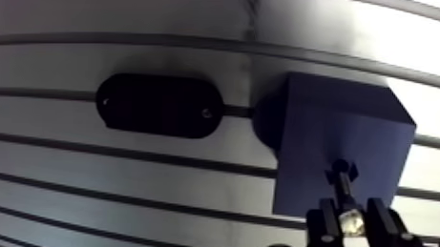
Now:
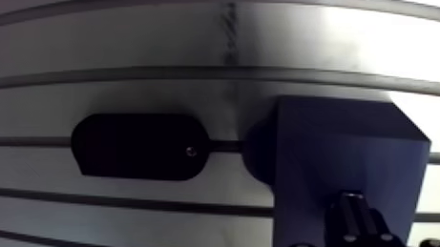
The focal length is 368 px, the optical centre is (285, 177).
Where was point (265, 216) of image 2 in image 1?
[268, 176]
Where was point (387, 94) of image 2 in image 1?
[385, 80]
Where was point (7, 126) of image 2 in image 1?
[32, 78]
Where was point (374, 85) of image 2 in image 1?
[374, 70]
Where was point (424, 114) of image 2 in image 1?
[416, 101]
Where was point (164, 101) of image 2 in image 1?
[186, 67]
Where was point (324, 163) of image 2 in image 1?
[325, 135]
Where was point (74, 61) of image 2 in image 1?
[105, 24]
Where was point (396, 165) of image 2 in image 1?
[385, 143]
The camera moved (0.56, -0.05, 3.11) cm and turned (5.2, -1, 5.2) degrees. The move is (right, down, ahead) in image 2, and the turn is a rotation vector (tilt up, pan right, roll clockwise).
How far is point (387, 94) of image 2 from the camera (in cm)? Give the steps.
In image 1: (385, 80)
Lens distortion: too large to triangulate
Estimated depth ≈ 22.6 cm
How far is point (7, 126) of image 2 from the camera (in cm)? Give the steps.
In image 1: (32, 78)
Lens distortion: too large to triangulate
Estimated depth ≈ 23.3 cm
